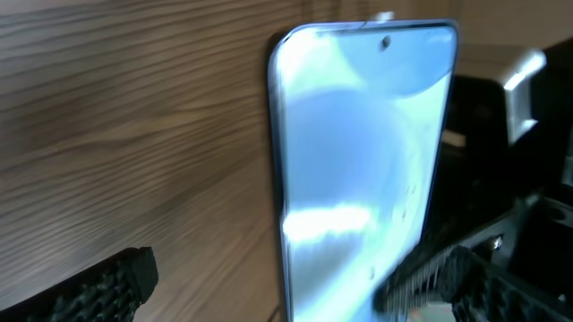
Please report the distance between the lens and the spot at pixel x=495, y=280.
roughly 6.9 centimetres
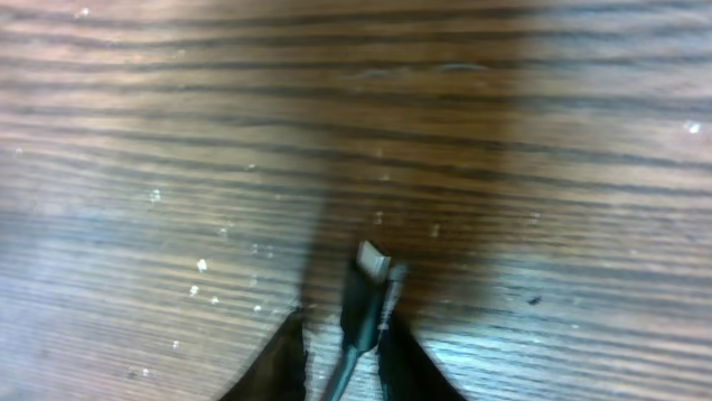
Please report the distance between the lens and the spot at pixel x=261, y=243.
roughly 9.4 centimetres
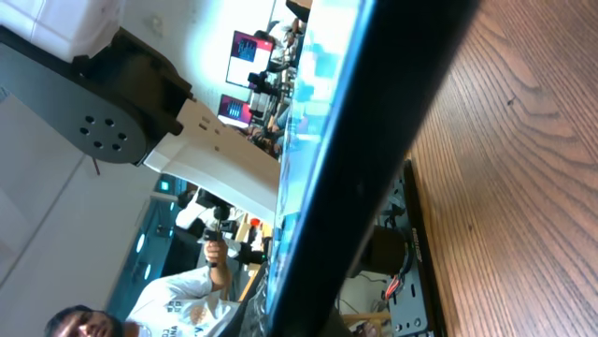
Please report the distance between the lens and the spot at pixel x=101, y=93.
roughly 20.8 centimetres
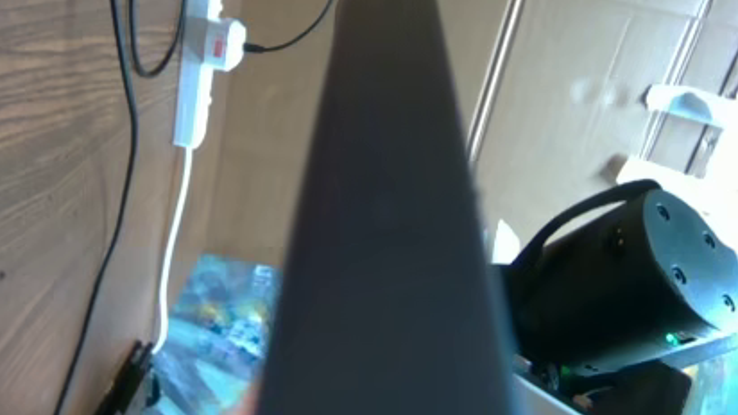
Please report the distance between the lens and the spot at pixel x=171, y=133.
roughly 63.0 centimetres
